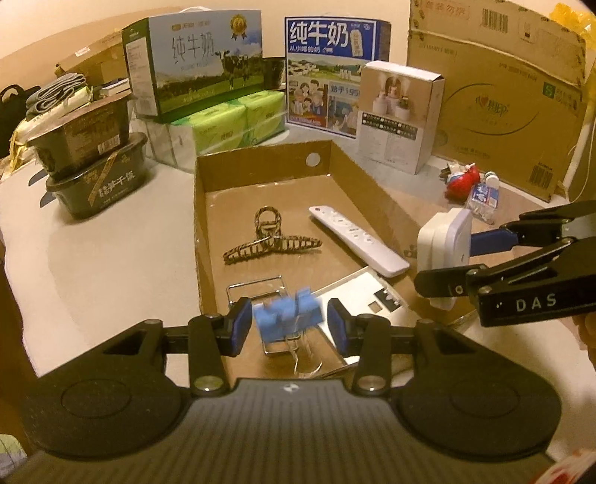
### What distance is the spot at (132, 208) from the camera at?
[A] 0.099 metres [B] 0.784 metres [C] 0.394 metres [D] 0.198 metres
[C]

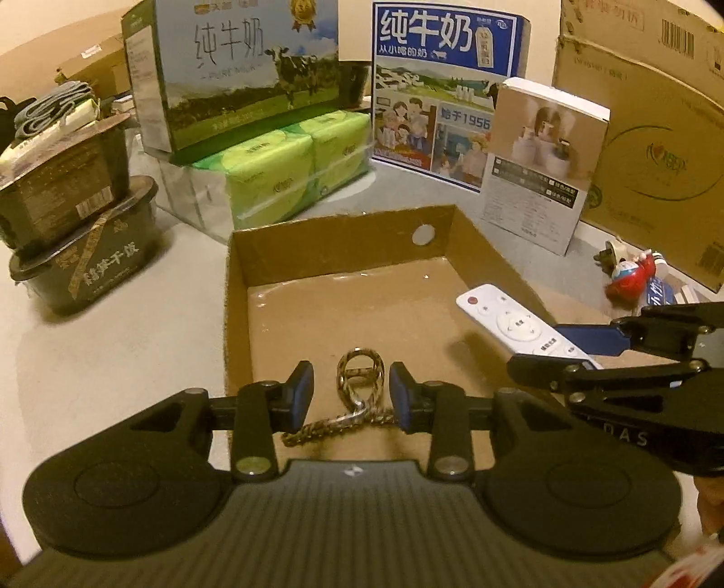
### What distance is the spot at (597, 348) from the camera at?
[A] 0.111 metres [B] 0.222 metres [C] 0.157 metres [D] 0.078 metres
[C]

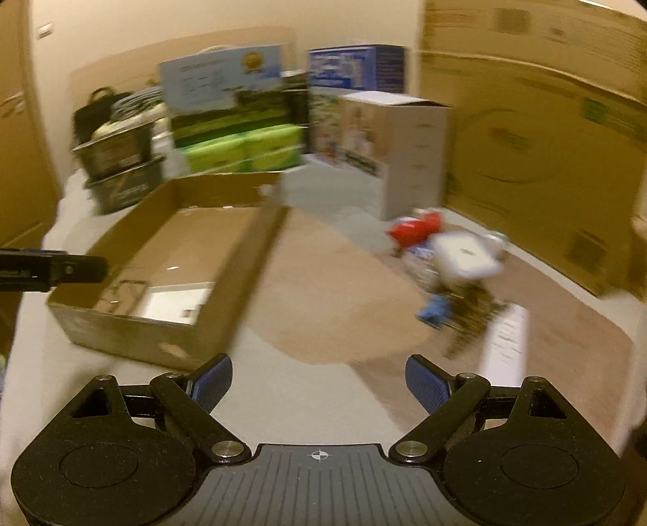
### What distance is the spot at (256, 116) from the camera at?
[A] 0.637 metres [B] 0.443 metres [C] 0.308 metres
[A]

